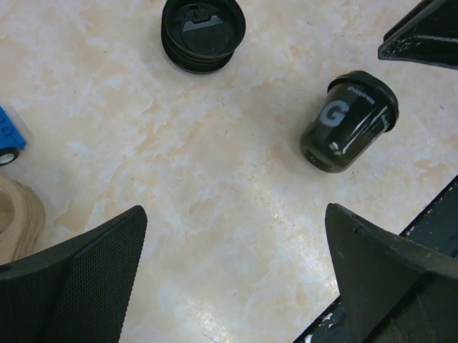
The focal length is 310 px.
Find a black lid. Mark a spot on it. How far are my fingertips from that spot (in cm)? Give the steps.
Where the fingertips would meet: pixel (235, 211), depth: about 14.9 cm
Black lid: pixel (202, 24), depth: about 35.5 cm
Ahead = object depth - fingertip depth = 35.5 - 14.9 = 20.6 cm
Right of the fingertips: about -3.8 cm
Down from the fingertips: about -18.9 cm
Total distance = sqrt(ahead^2 + right^2 + down^2) = sqrt(20.6^2 + (-3.8)^2 + (-18.9)^2) = 28.2 cm
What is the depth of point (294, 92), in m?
0.415
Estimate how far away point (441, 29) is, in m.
0.241
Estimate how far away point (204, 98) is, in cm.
38.4
